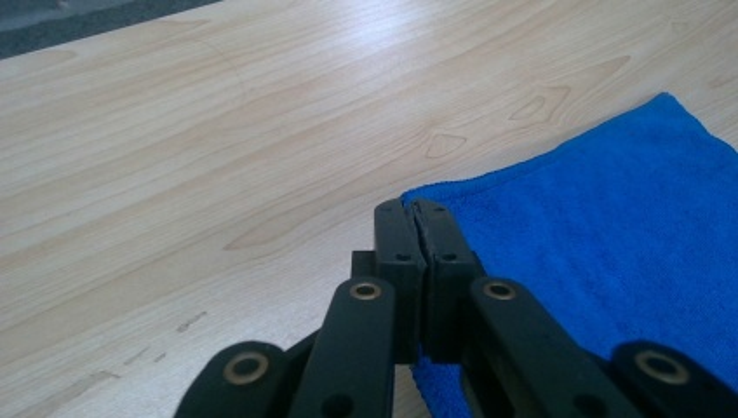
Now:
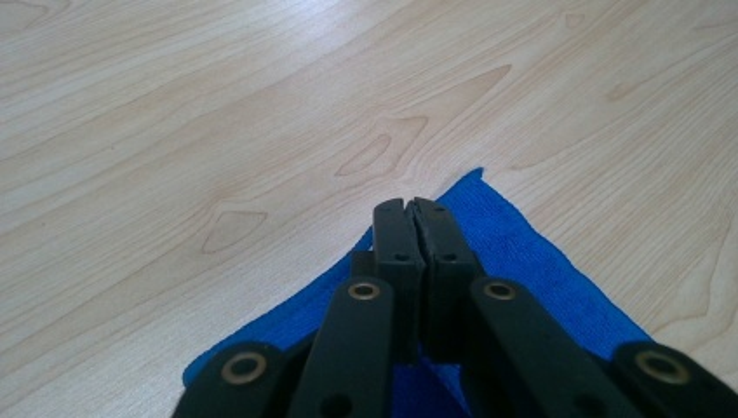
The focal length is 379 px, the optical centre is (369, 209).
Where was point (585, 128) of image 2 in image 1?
[692, 104]
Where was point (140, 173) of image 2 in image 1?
[377, 104]
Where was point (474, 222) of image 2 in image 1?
[612, 158]
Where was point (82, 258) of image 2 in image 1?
[350, 152]
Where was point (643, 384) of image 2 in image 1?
on the gripper
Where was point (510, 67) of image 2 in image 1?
[629, 57]
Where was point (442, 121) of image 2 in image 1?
[581, 90]
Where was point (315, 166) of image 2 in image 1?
[494, 112]
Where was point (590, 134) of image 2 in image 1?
[697, 110]
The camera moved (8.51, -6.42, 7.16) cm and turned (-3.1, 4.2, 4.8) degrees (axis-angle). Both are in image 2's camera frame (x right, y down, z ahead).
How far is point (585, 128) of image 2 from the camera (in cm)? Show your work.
Same point in image 1: (692, 104)
Lens distortion: small
Without the rotation = (692, 104) rotated by (3.1, -4.2, -4.8) degrees = (642, 63)
Disparity in y = 63 - 128 = -65 px
Pixels from centre = 63 - 209 = -146 px
Depth = (focal length · move down - pixels from centre · move ahead) / disparity = (379 · (-6.42) - (-146) · 7.16) / (-65) = (-2433.18 - (-1045.36)) / (-65) = -1387.82 / (-65) = 21.4 cm
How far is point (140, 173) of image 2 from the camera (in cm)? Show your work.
Same point in image 1: (377, 104)
Lens distortion: small
Without the rotation = (377, 104) rotated by (3.1, -4.2, -4.8) degrees = (339, 82)
Disparity in x = 339 - 140 = 199 px
Pixels from centre = 339 - 369 = -30 px
Depth = (focal length · move right - pixels from centre · move ahead) / disparity = (379 · 8.51 - (-30) · 7.16) / 199 = (3225.29 - (-214.8)) / 199 = 3440.09 / 199 = 17.3 cm
